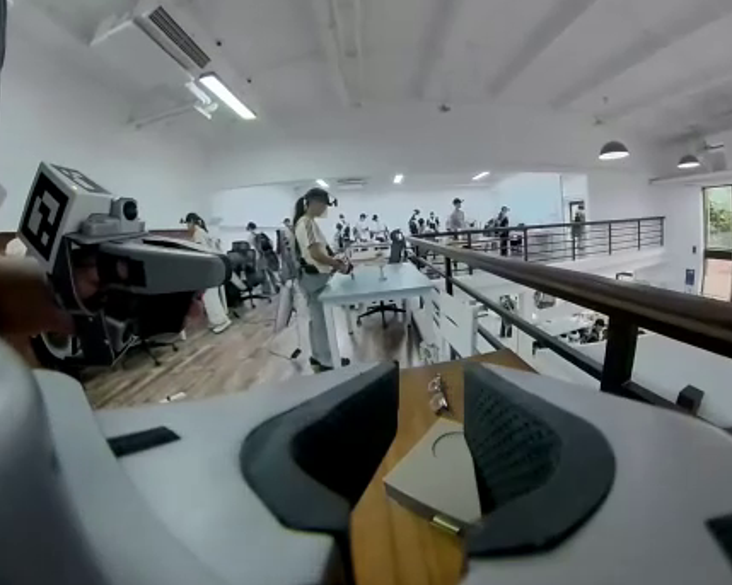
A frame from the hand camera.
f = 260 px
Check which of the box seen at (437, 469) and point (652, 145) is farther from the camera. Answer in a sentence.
Point (652, 145) is more distant.
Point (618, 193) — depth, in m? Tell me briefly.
About 3.92m.
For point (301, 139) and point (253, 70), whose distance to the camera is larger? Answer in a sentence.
Point (301, 139) is more distant.
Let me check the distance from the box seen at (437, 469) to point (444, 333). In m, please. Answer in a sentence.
It's about 0.93m.
